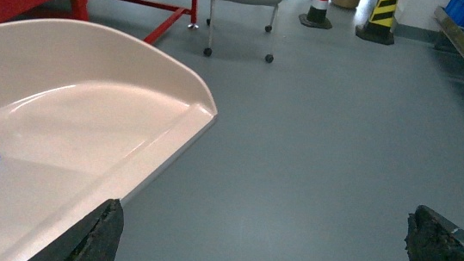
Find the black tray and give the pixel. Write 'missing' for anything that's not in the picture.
missing
Give the pixel coordinates of the tray. Write 'missing' for anything that's not in the picture.
[82, 111]
